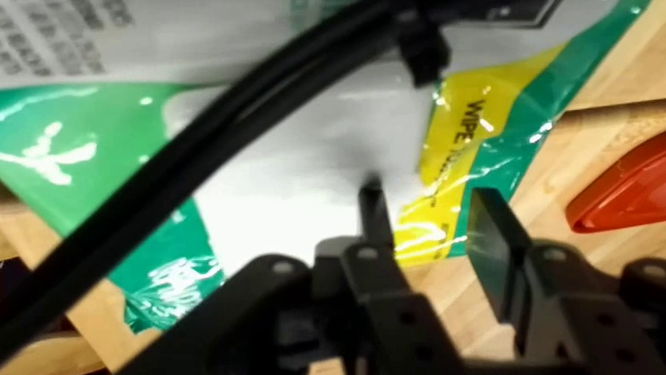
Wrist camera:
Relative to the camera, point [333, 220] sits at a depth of 19.0 cm.
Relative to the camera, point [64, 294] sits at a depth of 12.3 cm.
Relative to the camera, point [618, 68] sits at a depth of 24.1 cm.
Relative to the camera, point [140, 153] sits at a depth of 14.3 cm.
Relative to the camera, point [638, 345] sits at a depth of 9.5 cm.
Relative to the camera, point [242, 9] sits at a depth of 11.1 cm.
